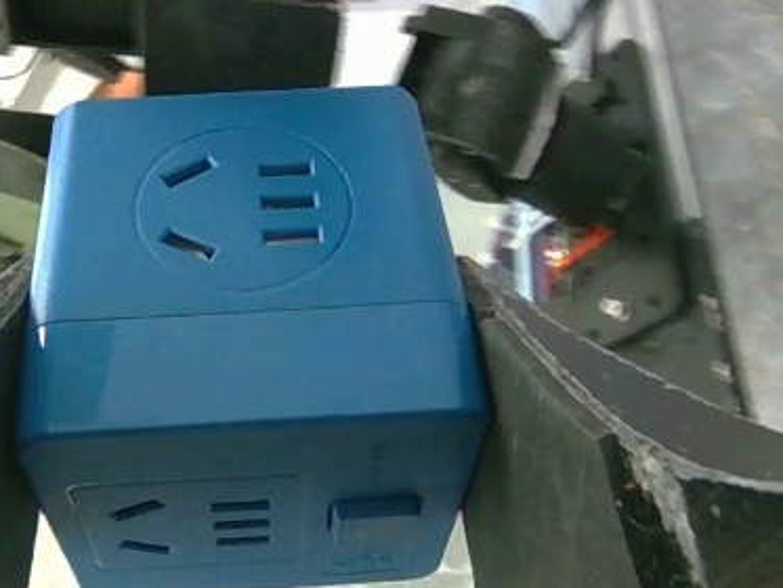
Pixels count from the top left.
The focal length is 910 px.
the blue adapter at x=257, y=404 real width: 6cm
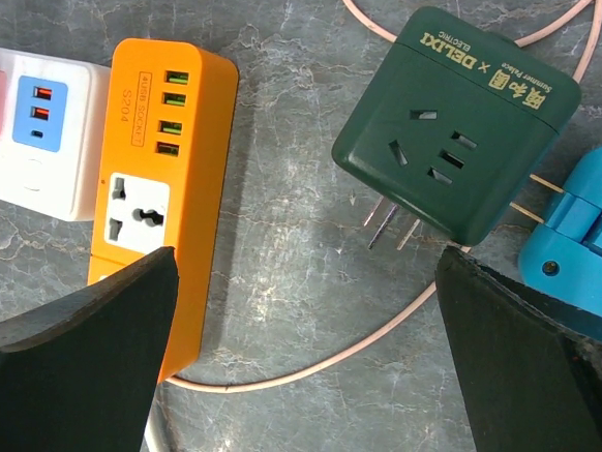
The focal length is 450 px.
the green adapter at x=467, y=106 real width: 5cm
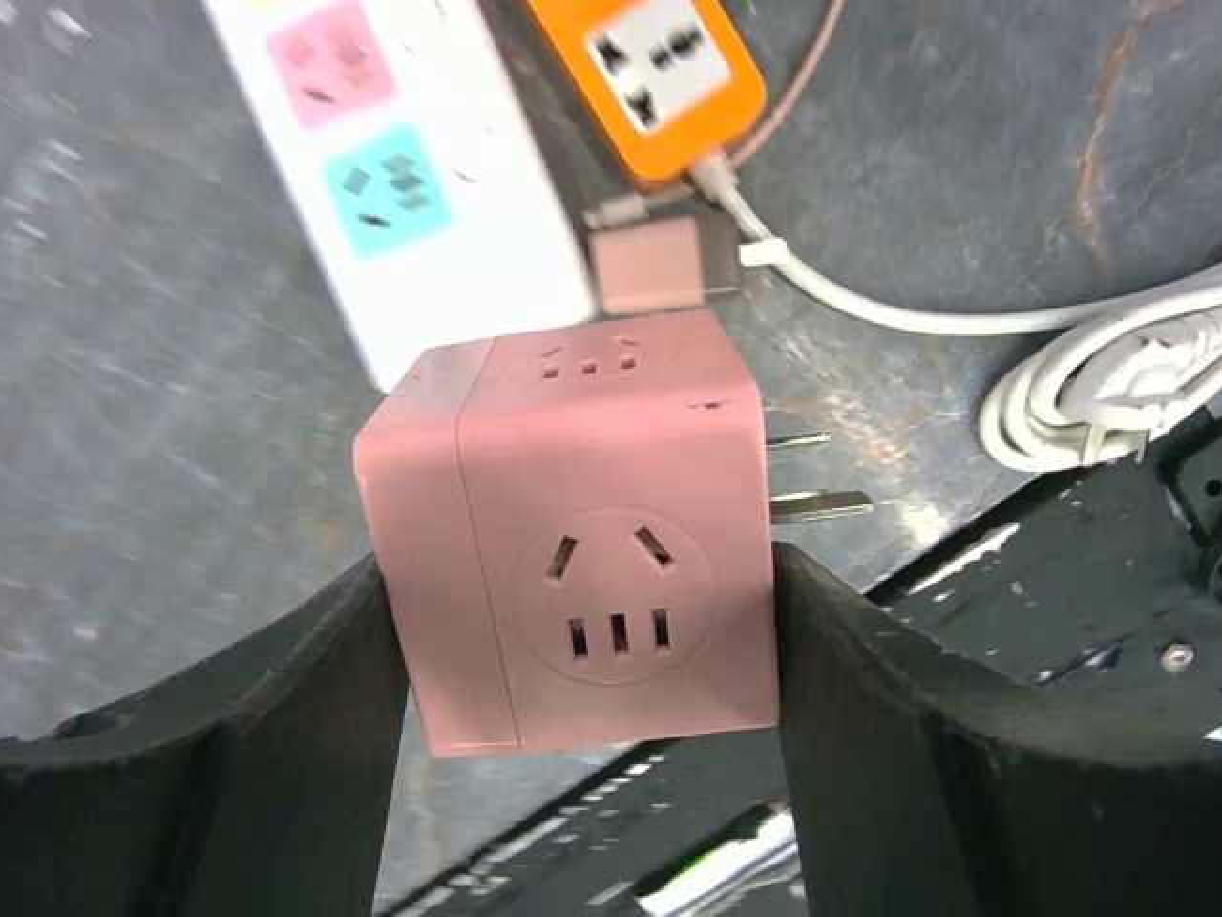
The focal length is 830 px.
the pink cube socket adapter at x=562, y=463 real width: 6cm
